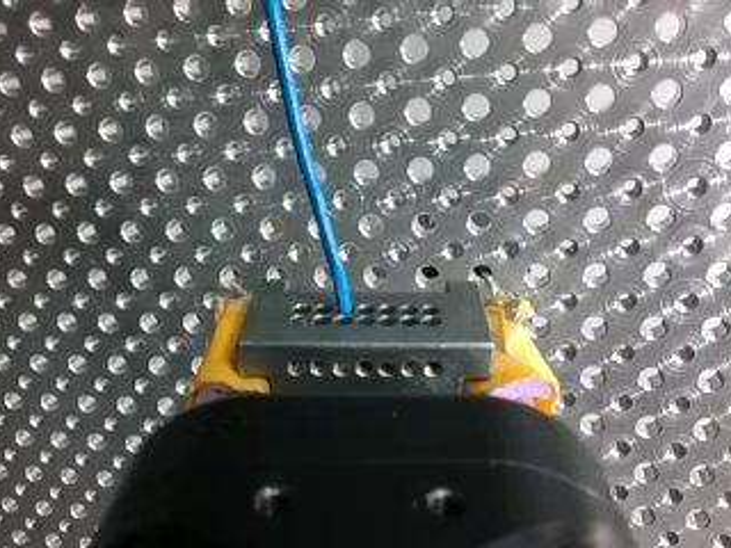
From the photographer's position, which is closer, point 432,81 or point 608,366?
point 432,81

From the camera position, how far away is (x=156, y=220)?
10.72 inches

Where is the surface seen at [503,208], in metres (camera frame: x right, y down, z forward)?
(0.049, -0.023, 0.241)

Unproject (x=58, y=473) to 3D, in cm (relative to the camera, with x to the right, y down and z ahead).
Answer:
(-14.8, 9.6, 33.0)

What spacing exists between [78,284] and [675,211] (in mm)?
234

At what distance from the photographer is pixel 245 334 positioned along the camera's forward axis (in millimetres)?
121

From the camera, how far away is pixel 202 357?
289 mm

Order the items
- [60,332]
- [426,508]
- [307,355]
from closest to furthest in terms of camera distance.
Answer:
[426,508], [307,355], [60,332]

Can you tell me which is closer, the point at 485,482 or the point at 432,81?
the point at 485,482

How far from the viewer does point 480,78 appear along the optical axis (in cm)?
22.8

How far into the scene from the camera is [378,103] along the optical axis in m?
0.238

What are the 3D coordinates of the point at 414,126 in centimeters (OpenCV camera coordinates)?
(1.7, -5.1, 23.8)

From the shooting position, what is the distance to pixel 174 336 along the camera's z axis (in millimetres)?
289

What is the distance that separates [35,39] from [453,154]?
162 mm

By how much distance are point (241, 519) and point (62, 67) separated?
237 millimetres

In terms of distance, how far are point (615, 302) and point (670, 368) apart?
0.106 ft

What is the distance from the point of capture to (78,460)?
32.6 cm

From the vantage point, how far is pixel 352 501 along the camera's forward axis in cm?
7.4

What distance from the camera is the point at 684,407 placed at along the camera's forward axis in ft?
0.829

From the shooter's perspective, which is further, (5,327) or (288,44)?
(5,327)

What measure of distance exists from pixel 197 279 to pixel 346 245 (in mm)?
65

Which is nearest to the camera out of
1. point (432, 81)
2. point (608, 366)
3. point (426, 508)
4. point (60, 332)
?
point (426, 508)

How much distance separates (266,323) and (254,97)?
5.70 inches
